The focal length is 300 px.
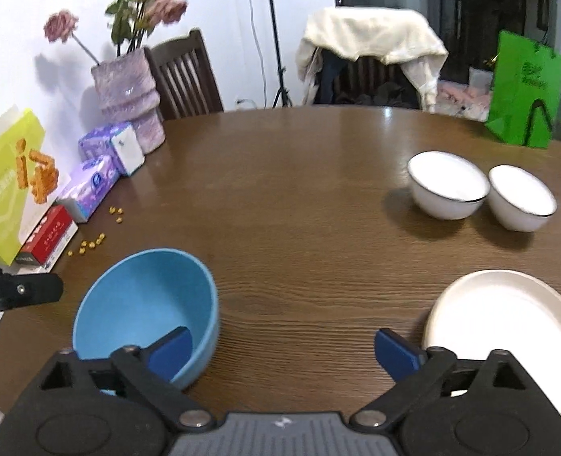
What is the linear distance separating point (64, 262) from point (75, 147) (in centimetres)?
29.8

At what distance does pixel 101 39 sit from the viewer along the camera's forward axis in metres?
0.553

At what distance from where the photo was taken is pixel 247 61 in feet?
5.575

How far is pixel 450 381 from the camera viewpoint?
2.82 inches

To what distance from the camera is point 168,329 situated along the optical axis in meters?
0.293

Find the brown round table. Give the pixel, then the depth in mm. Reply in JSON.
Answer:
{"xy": [303, 212], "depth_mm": 415}

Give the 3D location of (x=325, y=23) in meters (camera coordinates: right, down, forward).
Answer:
(0.193, -0.920, 1.095)

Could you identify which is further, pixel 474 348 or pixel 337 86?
pixel 337 86

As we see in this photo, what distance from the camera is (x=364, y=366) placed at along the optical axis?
24.8 centimetres

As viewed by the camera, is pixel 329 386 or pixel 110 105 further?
pixel 110 105

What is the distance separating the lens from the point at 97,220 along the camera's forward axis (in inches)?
18.67

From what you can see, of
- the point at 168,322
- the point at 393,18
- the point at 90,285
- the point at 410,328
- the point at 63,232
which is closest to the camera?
the point at 410,328

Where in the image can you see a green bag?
(525, 87)

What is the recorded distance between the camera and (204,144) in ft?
2.022

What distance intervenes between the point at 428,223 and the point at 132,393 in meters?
0.398

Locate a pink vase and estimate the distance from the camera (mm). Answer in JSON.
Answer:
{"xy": [129, 95], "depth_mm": 527}

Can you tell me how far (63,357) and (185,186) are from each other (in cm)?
46.1

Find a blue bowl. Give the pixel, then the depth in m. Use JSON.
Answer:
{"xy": [143, 303], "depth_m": 0.295}

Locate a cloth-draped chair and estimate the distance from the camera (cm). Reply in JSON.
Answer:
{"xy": [371, 51], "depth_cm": 116.0}

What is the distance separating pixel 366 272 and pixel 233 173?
29.5 cm

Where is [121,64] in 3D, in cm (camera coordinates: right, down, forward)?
(-32.1, -34.4, 48.1)

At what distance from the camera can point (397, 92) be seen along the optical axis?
1.260 meters
